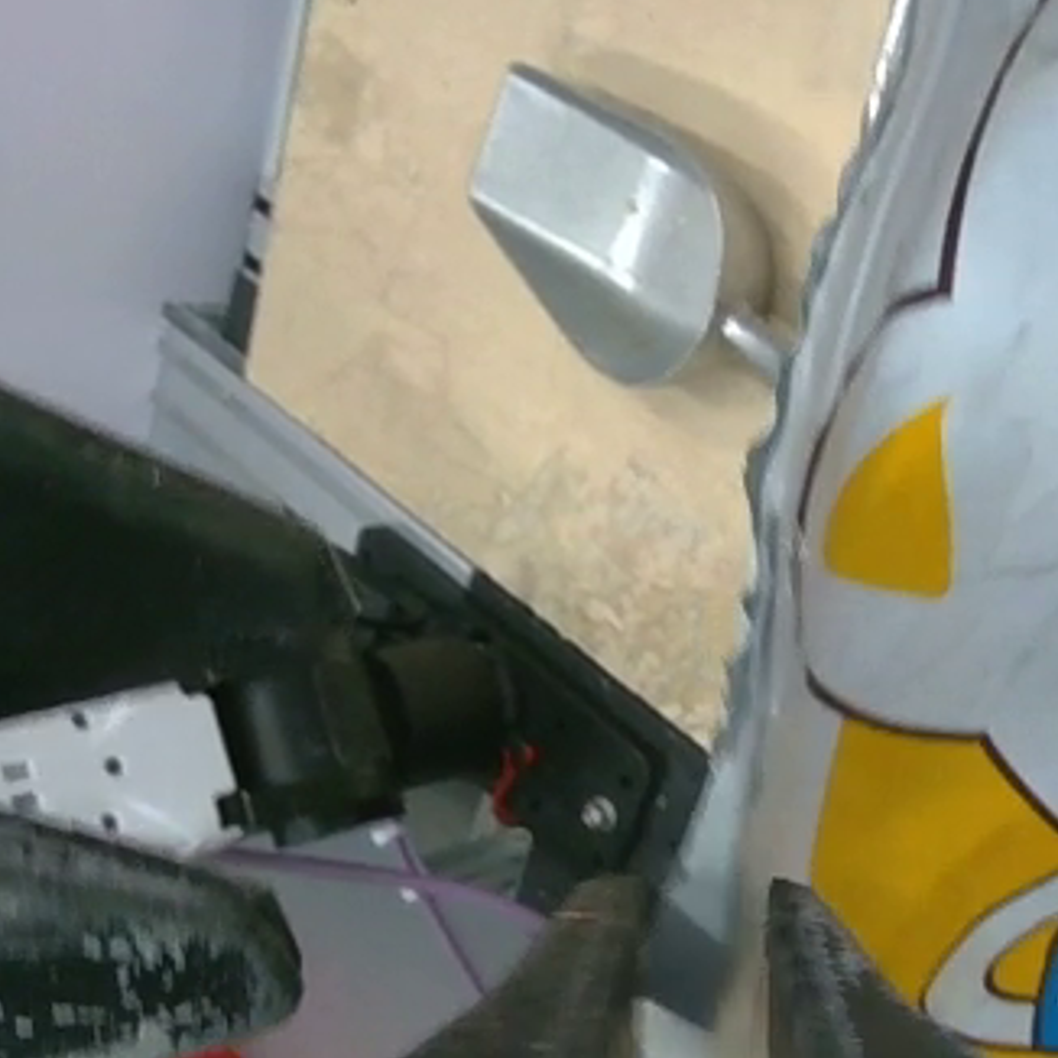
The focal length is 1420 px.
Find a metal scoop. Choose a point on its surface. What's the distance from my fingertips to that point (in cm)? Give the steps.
Where the fingertips would meet: at (690, 990), depth ≈ 14.8 cm
Metal scoop: at (627, 232), depth ≈ 48.5 cm
Ahead = object depth − fingertip depth = 48.5 − 14.8 = 33.7 cm
Right of the fingertips ≈ -2.6 cm
Down from the fingertips ≈ -20.1 cm
Straight-line distance = √(ahead² + right² + down²) = √(33.7² + (-2.6)² + (-20.1)²) = 39.3 cm
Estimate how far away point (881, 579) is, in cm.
14.8
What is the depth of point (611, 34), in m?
0.512
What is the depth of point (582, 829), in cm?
58.6
